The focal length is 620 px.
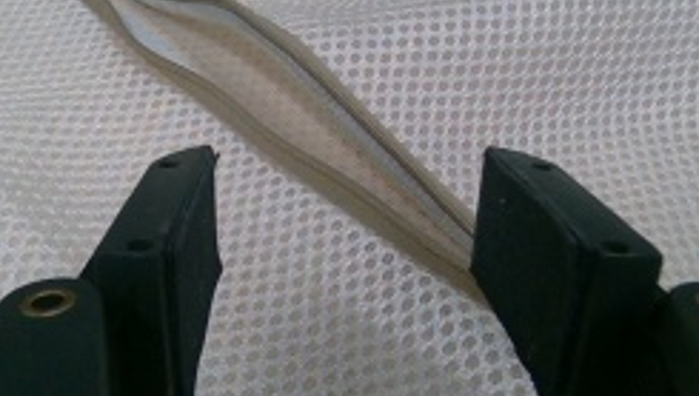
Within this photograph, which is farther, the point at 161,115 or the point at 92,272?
the point at 161,115

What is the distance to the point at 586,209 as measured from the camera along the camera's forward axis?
0.280 feet

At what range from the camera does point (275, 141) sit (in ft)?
0.509

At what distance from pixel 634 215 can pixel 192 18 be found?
0.129m

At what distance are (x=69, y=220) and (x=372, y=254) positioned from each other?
0.072m

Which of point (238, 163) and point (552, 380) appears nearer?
point (552, 380)

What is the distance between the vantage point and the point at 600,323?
0.254ft

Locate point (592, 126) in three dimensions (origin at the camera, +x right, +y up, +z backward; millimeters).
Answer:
(63, 19, -169)

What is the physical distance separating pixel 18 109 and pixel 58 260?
4.9 cm

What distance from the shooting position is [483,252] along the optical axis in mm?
105

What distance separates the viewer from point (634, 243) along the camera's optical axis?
0.077 metres

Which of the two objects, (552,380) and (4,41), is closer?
(552,380)

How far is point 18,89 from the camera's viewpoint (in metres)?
0.160

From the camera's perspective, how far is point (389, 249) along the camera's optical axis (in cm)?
14.4

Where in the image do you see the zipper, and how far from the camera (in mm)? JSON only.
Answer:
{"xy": [346, 175], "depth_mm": 150}

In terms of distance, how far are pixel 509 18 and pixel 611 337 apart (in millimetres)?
115

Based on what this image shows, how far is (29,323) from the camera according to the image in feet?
0.211

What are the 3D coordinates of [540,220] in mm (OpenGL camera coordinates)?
(25, -3, -86)
